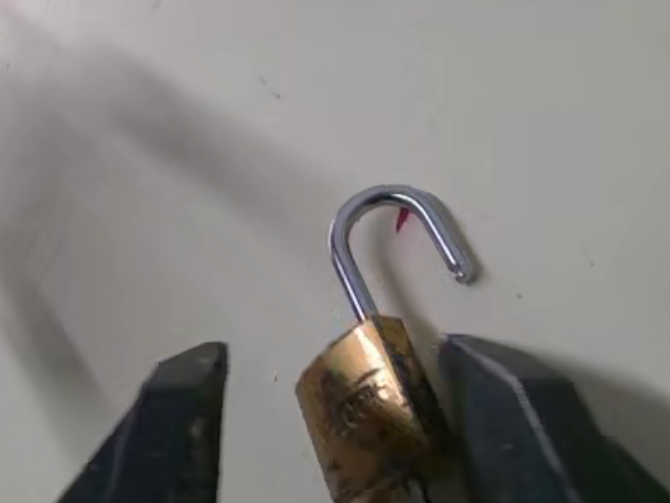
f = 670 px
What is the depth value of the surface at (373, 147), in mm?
Depth: 134mm.

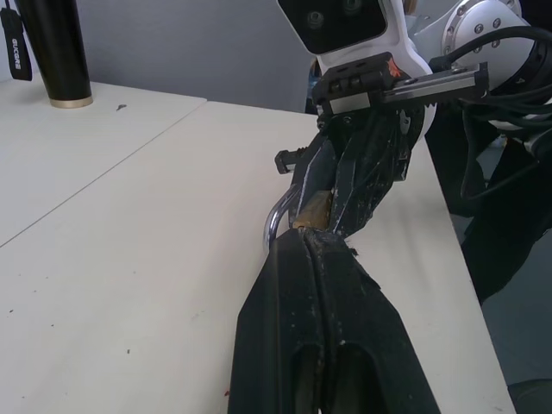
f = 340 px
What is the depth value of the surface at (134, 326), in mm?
Depth: 226mm.

